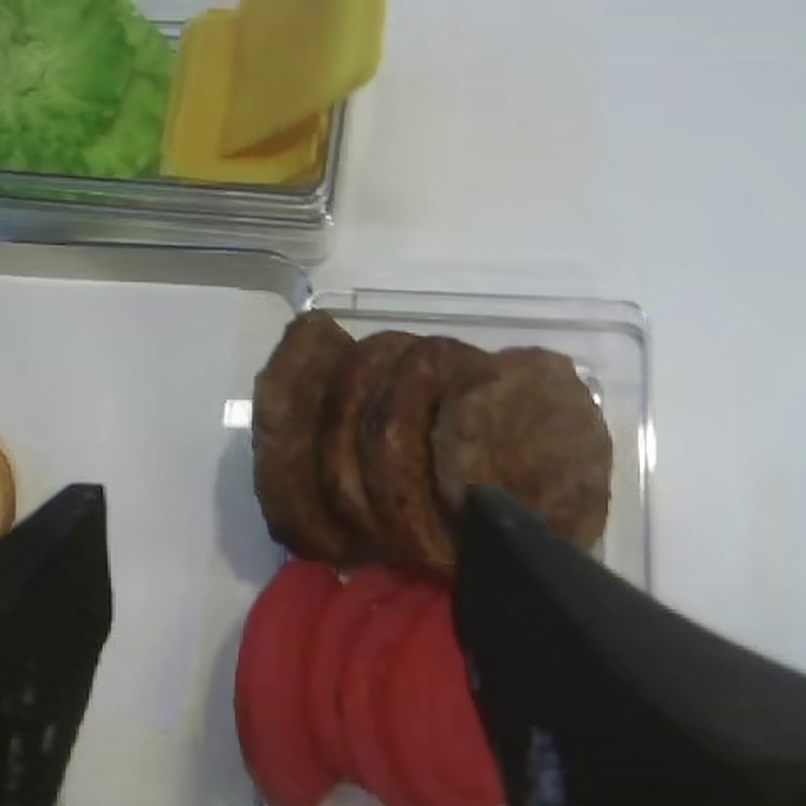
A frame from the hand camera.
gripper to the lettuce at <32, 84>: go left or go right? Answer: left
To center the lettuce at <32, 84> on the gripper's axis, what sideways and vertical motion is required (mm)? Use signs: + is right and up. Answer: [-118, 53]
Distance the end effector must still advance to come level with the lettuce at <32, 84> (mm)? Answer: 313
